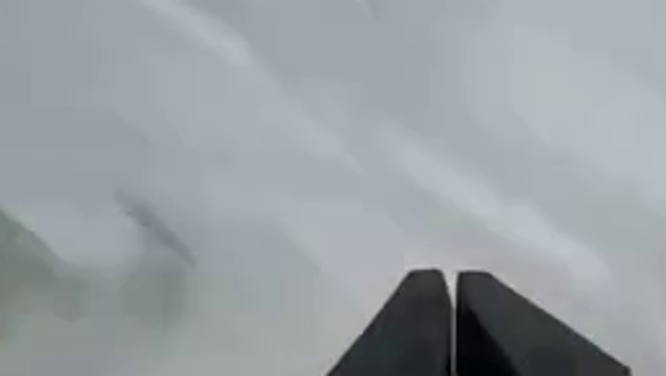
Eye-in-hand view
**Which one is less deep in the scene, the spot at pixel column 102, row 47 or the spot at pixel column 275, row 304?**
spot at pixel column 275, row 304

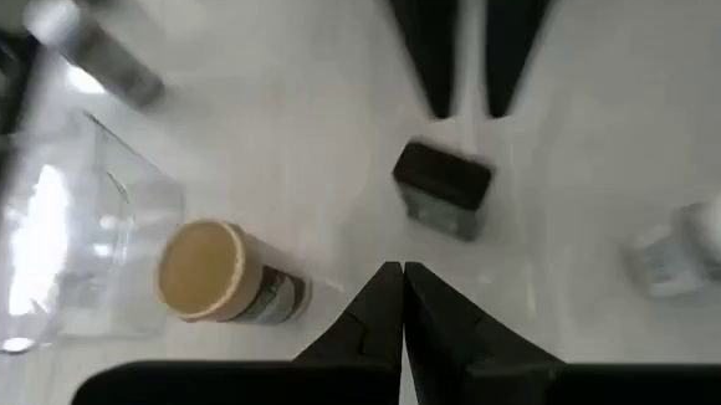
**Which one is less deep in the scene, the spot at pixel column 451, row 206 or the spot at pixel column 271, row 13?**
spot at pixel column 451, row 206

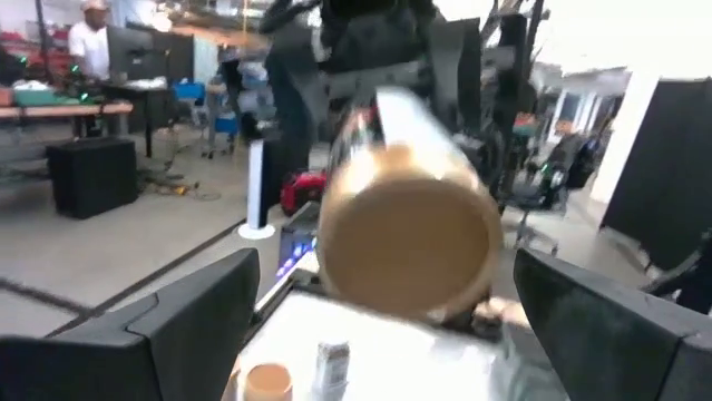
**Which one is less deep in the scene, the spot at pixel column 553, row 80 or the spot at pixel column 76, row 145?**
spot at pixel column 76, row 145

